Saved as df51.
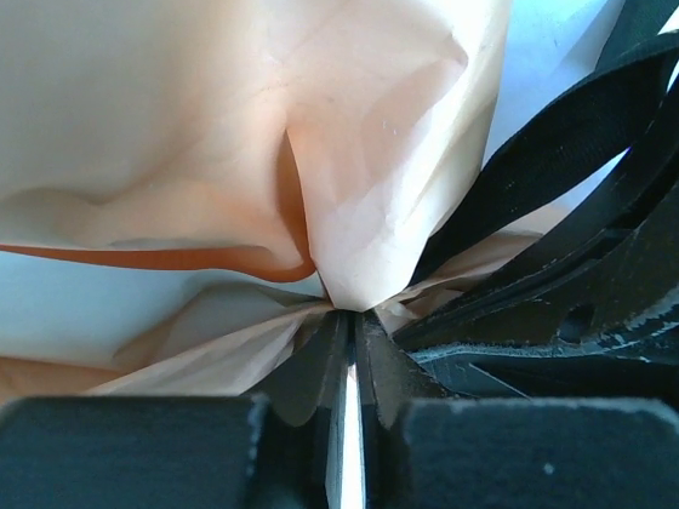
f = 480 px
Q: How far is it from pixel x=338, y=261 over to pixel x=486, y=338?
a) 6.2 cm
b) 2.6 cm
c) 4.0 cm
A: c)
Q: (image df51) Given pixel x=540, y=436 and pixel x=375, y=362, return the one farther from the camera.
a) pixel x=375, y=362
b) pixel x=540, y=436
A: a)
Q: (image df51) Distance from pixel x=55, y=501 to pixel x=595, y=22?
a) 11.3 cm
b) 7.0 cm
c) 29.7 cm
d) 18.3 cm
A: d)
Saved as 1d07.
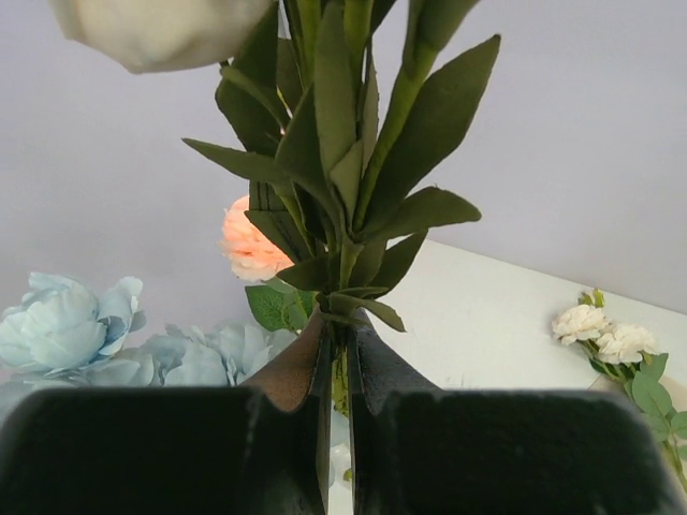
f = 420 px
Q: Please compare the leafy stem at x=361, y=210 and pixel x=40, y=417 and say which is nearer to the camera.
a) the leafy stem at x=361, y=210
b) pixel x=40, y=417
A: b)
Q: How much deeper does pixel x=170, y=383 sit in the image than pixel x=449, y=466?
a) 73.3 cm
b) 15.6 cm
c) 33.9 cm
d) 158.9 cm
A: b)
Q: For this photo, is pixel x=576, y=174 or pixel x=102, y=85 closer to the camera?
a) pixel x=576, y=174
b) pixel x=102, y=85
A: b)
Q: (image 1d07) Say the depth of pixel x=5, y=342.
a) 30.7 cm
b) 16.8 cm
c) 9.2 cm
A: b)
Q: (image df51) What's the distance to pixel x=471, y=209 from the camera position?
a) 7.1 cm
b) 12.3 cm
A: b)
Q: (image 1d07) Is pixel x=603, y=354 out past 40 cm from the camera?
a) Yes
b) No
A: a)
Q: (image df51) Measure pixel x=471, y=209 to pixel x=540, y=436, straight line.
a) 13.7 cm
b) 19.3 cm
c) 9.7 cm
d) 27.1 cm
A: c)
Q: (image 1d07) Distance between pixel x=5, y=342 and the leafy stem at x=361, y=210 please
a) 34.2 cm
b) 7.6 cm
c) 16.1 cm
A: c)
